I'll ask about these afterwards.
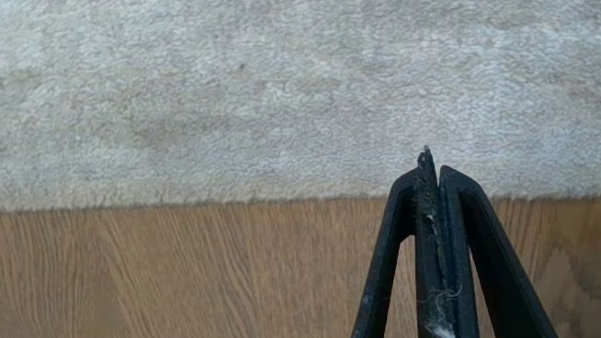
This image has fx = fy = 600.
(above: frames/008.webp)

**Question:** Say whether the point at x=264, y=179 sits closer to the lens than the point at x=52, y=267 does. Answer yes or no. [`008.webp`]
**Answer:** yes

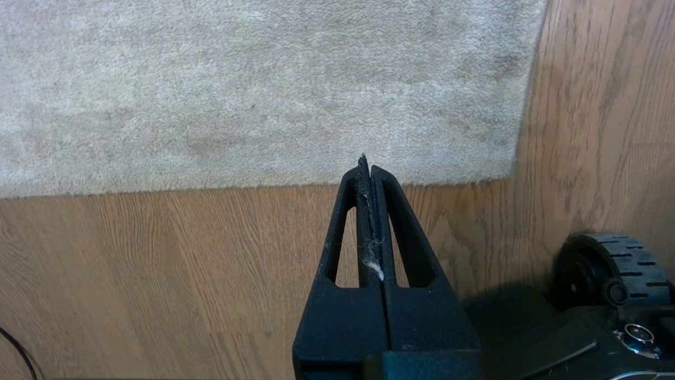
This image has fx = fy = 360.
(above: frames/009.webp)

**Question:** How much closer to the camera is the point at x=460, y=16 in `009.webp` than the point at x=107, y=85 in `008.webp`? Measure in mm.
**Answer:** 93 mm

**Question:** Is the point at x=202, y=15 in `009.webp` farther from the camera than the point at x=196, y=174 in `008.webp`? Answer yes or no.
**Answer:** no

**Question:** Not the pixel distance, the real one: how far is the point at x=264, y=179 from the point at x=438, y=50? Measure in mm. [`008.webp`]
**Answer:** 173 mm

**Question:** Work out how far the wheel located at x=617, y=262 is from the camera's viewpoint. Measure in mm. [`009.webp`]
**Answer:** 422 mm

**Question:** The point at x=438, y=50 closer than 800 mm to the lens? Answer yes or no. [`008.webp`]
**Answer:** yes

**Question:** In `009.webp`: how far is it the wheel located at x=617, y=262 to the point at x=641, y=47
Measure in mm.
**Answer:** 256 mm

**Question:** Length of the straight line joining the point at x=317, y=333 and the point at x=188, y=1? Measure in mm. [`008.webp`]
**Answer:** 308 mm

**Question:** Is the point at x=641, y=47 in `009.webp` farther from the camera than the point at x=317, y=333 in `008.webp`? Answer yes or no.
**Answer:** no

